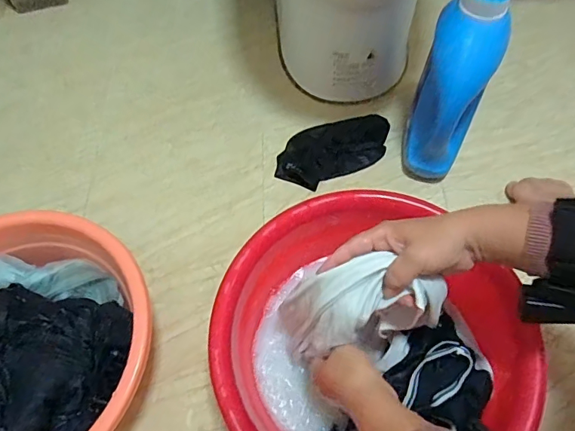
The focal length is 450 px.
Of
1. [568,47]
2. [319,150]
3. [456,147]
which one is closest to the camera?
[456,147]

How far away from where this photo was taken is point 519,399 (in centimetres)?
48.9

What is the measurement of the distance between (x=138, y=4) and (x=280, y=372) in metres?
0.783

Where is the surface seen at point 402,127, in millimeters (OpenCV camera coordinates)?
(200, -153, 785)

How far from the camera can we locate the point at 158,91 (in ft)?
2.788

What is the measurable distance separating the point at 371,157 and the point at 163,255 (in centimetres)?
37.7

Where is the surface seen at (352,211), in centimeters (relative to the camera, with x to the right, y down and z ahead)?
(8.7, -0.6, 60.1)

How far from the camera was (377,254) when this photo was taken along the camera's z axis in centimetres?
45.5

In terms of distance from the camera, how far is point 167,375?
0.607 m

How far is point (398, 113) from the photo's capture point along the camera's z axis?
2.595ft

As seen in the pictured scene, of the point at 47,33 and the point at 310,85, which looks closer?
the point at 310,85

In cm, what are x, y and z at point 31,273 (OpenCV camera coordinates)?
(-33.6, 7.6, 58.7)

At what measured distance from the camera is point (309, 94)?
0.830 m

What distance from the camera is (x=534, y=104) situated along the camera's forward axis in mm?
810

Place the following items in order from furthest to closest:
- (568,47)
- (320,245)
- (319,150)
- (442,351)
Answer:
(568,47) > (319,150) > (320,245) > (442,351)

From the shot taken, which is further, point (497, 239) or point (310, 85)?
point (310, 85)

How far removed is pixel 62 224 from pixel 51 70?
439mm

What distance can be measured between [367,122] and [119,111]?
0.457 metres

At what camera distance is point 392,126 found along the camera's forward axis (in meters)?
0.784

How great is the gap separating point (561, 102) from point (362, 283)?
2.023 ft

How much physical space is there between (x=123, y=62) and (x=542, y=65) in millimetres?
798

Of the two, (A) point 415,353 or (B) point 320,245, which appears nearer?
(A) point 415,353

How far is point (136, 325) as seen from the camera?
547mm
